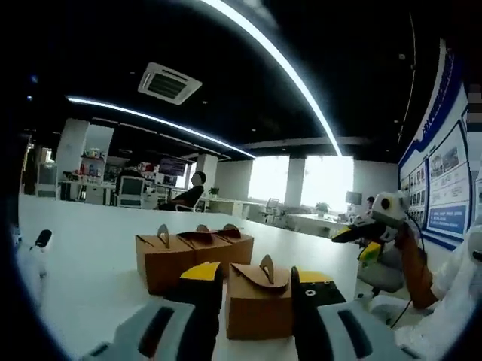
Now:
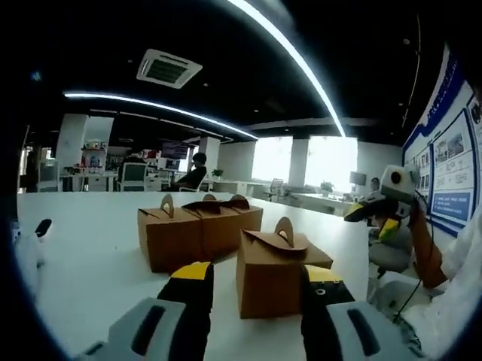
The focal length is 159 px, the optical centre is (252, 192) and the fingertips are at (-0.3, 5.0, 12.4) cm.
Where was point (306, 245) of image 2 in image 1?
[285, 282]
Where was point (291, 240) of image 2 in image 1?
[272, 277]
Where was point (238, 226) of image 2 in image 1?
[229, 257]
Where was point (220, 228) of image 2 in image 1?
[212, 258]
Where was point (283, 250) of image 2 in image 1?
[263, 286]
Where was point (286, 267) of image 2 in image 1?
[266, 301]
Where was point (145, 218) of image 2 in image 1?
[143, 245]
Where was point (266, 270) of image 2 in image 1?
[249, 303]
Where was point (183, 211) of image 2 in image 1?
[178, 240]
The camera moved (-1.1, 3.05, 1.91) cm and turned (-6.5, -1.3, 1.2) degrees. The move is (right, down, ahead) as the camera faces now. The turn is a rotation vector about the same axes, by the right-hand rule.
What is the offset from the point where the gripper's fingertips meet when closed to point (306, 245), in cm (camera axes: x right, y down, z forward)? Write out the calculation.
Match in image 1: (285, 282)
Lens distortion: too large to triangulate
Depth by eye ≈ 16.7 cm
Right of the camera ≈ 6.1 cm
Down from the camera ≈ 6.0 cm
From the fingertips = (right, down, depth) − fingertips = (6.1, 6.0, 16.7) − (-0.3, 5.0, 12.4) = (6.4, 1.0, 4.3) cm
Would closing now pinch that exact spot? no
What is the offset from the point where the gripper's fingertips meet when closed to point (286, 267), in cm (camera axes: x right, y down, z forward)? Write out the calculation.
Match in image 1: (266, 301)
Lens distortion: noticeable, but triangulation still works here
Corrected for the turn = (266, 301) rotated by (6.5, 1.3, -1.2) degrees = (271, 276)
Shift in x = 271 − 286 = -15 px
Pixels from centre = 271 − 252 = 19 px
Depth = (focal length × move right − pixels from centre × move ahead) ÷ shift = (159 × (-1.1) − 19 × 1.91) ÷ (-15) = (-174.9 − 36.29) ÷ (-15) = -211.19 ÷ (-15) = 14.1 cm
Right of the camera ≈ 3.4 cm
Down from the camera ≈ 7.3 cm
From the fingertips = (right, down, depth) − fingertips = (3.4, 7.3, 14.1) − (-0.3, 5.0, 12.4) = (3.7, 2.3, 1.7) cm
Would closing now pinch that exact spot? no
